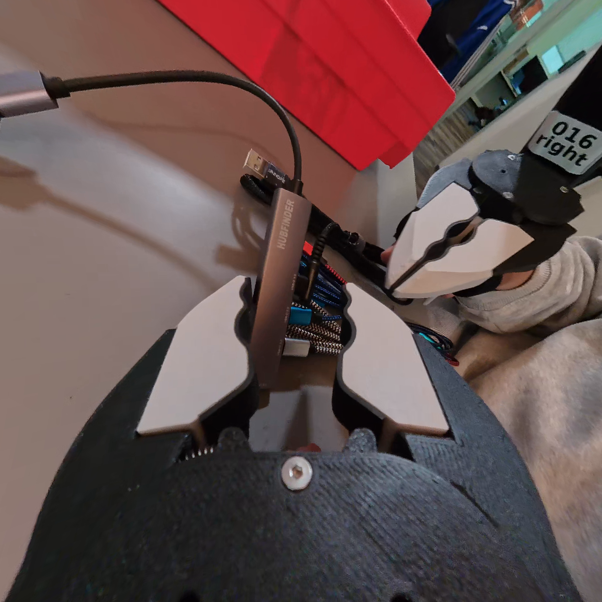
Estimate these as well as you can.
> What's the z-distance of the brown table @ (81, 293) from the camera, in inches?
4.4 in.
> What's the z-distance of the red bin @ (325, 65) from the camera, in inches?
8.0 in.
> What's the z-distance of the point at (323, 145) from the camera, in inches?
10.4 in.
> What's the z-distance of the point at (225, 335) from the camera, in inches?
3.5 in.
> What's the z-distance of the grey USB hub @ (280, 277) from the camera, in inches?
5.1 in.
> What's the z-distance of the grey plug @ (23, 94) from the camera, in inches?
4.0 in.
